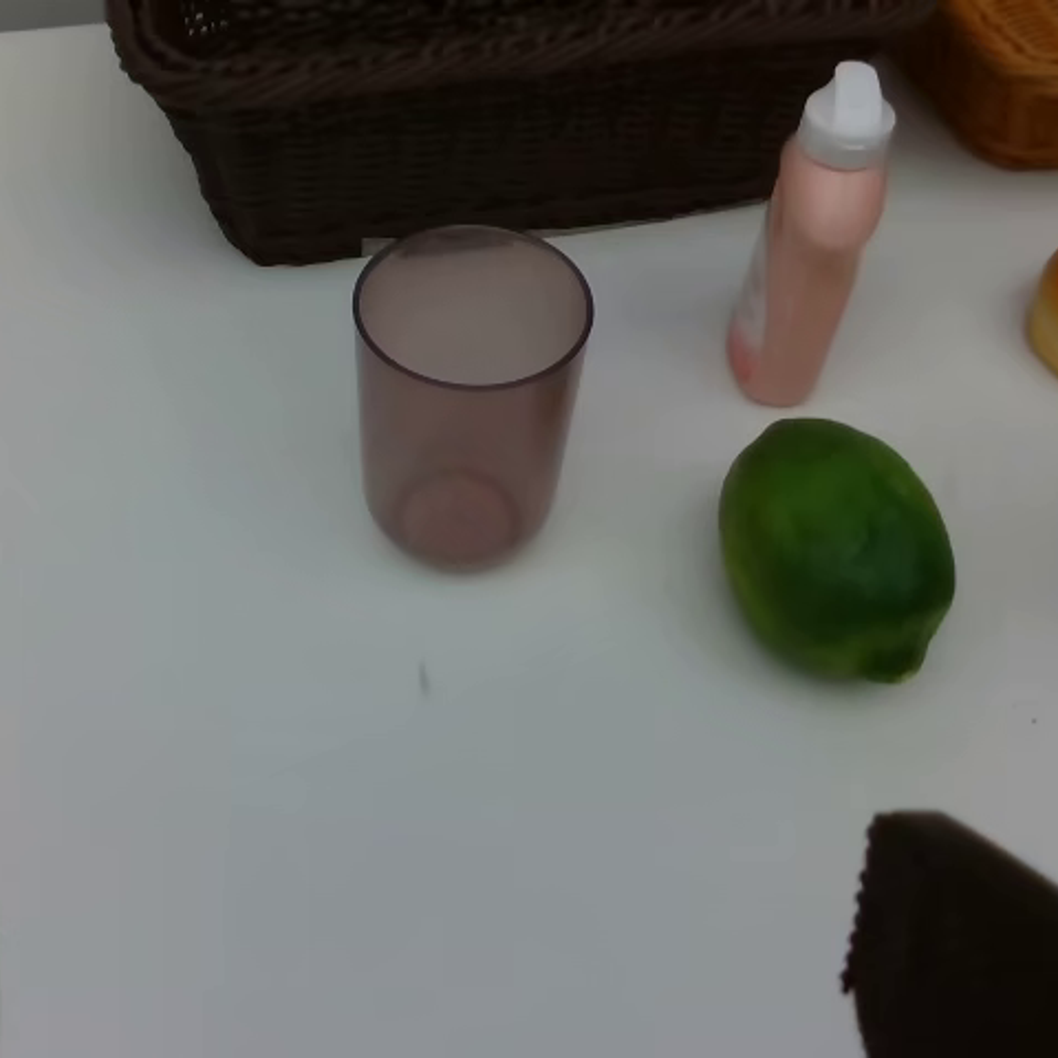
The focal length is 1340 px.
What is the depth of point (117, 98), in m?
0.649
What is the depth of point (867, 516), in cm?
40.5
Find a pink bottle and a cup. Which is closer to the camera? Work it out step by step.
Pink bottle: at (812, 245), depth ≈ 45.0 cm
Cup: at (472, 397), depth ≈ 39.1 cm
Depths: 39.1 < 45.0
Closer: cup
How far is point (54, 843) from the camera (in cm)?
40.1
